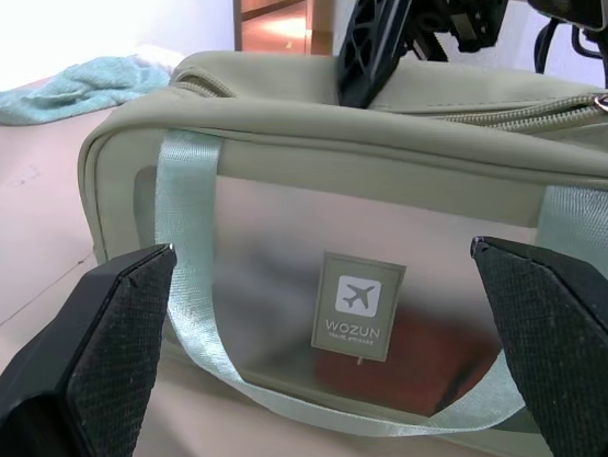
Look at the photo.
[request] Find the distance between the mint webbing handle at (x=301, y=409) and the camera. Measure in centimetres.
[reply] 19.8
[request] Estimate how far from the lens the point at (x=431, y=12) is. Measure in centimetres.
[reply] 21.4
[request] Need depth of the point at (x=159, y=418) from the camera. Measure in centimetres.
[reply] 21.6
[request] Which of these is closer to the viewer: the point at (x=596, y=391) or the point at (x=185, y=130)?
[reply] point at (x=596, y=391)
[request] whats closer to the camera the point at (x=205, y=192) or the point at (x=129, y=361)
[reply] point at (x=129, y=361)
